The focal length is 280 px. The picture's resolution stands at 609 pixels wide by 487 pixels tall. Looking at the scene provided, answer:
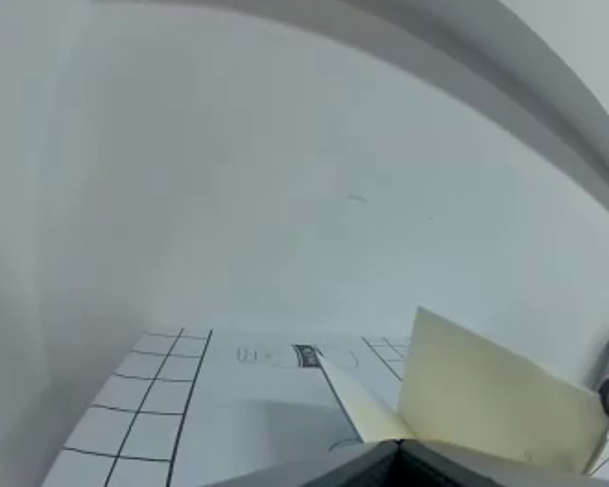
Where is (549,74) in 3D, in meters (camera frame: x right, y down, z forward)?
(0.518, -0.447, 0.468)

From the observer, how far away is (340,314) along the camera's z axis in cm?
54.5

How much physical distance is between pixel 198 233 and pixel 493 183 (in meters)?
0.64

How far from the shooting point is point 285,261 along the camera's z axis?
1.700 feet

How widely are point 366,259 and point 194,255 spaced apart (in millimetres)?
309

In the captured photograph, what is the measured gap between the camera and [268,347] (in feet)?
1.51

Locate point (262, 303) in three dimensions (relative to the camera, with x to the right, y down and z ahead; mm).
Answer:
(-78, 106, 518)

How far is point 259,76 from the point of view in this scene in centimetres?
48.0

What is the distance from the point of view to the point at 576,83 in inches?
17.21

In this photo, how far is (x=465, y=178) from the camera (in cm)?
56.0

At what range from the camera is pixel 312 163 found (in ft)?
1.67

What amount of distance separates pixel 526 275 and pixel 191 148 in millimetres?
853

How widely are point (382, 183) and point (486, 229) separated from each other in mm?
295

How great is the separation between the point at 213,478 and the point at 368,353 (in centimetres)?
34.9

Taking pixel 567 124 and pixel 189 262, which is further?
pixel 567 124

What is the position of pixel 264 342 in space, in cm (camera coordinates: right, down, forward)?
(-7.5, 16.7, 48.1)

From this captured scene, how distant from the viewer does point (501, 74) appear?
21.49 inches

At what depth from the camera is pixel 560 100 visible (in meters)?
0.52

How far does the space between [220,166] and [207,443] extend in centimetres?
40.1

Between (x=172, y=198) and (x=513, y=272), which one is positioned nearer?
(x=172, y=198)

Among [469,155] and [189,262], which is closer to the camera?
[189,262]
